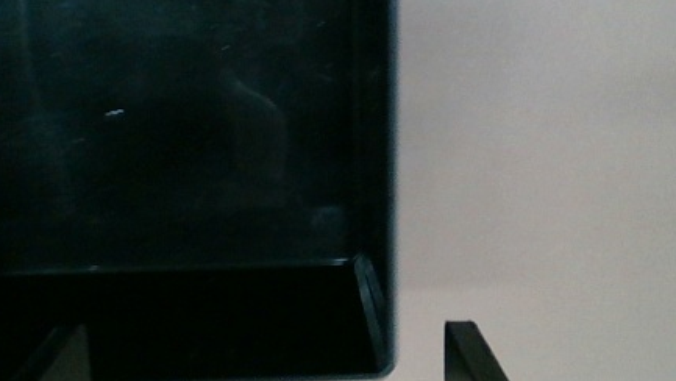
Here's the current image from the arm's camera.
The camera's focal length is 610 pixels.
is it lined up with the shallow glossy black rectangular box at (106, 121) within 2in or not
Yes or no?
no
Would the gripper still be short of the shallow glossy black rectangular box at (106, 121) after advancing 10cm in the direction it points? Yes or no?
yes
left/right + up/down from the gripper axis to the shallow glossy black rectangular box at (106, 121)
left 4.4in and up 1.1in
